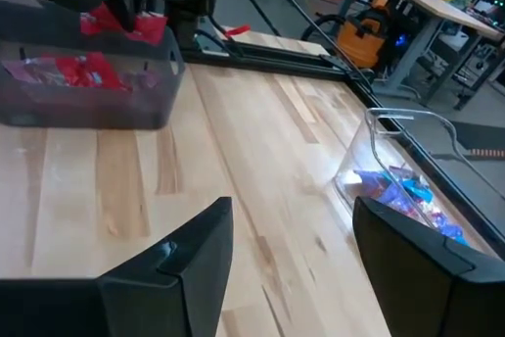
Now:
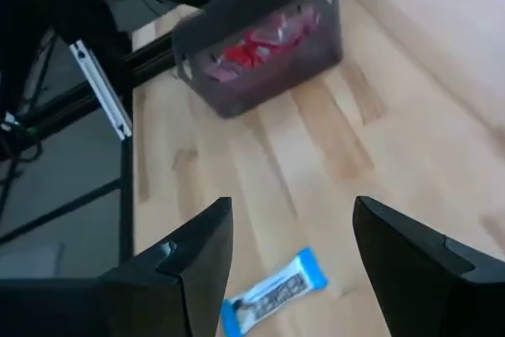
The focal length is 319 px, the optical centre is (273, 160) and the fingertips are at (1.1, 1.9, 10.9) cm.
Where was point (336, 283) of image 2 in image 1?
out of view
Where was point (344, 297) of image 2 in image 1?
out of view
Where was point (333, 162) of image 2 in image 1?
[108, 217]
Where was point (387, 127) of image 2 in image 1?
[176, 204]
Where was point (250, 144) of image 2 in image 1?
[14, 164]
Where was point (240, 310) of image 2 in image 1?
out of view
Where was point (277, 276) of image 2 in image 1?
out of view
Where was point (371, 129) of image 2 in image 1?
[161, 200]
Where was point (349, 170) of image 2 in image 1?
[122, 231]
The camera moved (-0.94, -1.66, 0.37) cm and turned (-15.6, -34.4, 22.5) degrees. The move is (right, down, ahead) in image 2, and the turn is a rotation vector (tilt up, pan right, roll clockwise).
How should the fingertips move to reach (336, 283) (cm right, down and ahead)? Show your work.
Same point in image 1: out of view, so can't triangulate
Depth by eye: about 25.9 cm
Right of the camera = (x - centre x) * depth / focal length = (336 - 273) * 25.9 / 319 = 5.1 cm
Down from the camera = (y - centre y) * depth / focal length = (283 - 160) * 25.9 / 319 = 10.0 cm
Offset = (right, down, depth) - fingertips = (5.1, 10.0, 25.9) - (1.1, 1.9, 10.9) = (4.0, 8.1, 15.0) cm
Between the fingers? no
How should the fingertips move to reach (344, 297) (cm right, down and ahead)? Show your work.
Same point in image 1: out of view, so can't triangulate
Depth by eye: about 25.1 cm
Right of the camera: about 5.7 cm
Down from the camera: about 10.9 cm
Offset = (right, down, depth) - fingertips = (5.7, 10.9, 25.1) - (1.1, 1.9, 10.9) = (4.6, 9.0, 14.2) cm
Between the fingers? no
